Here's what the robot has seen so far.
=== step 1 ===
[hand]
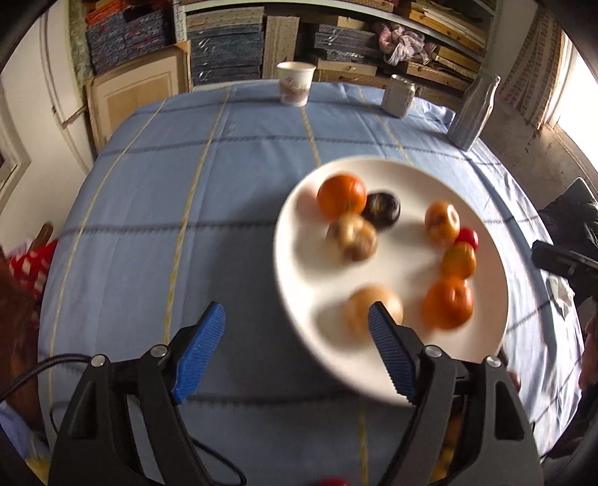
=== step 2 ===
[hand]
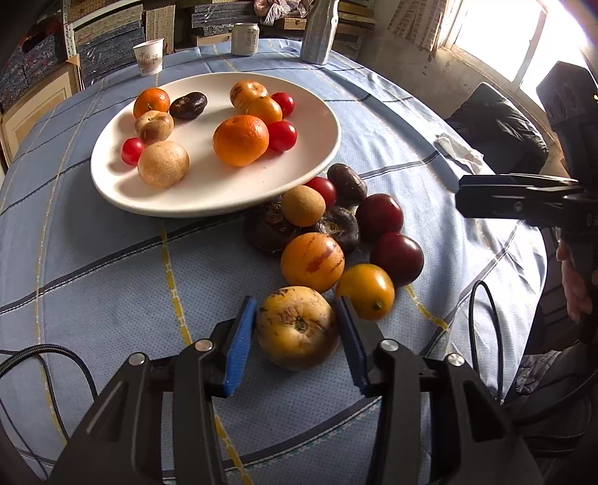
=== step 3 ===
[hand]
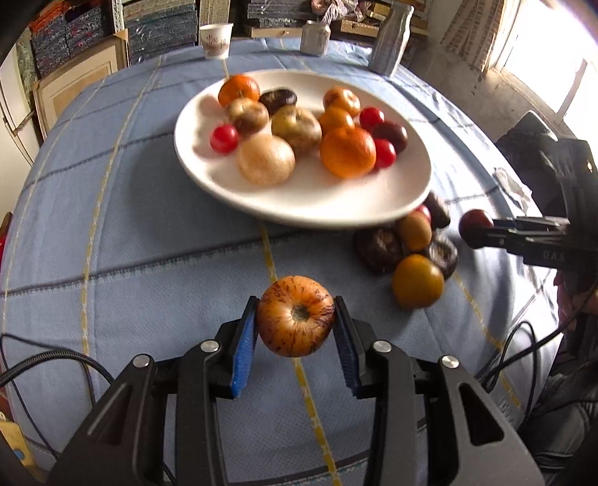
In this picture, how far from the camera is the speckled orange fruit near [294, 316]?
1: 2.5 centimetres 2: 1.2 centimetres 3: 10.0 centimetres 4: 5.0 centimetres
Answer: 3: 10.0 centimetres
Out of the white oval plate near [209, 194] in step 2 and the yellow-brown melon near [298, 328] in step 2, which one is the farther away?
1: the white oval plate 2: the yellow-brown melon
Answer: 1: the white oval plate
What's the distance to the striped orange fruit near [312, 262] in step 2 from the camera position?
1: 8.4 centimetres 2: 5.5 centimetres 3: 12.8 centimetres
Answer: 3: 12.8 centimetres
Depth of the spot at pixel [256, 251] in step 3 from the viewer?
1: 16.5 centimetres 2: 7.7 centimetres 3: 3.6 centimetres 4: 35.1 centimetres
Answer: 1: 16.5 centimetres
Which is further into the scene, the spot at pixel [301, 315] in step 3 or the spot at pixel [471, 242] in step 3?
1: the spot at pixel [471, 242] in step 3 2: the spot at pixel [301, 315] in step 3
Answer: 1: the spot at pixel [471, 242] in step 3
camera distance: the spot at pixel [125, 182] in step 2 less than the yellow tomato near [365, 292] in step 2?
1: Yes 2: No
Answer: 2: No
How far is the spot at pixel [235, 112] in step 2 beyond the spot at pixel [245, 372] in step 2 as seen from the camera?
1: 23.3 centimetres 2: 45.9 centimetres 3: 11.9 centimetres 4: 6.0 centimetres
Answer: 3: 11.9 centimetres
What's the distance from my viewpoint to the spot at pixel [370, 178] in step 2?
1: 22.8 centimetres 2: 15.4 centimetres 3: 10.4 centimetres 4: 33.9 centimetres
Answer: 1: 22.8 centimetres
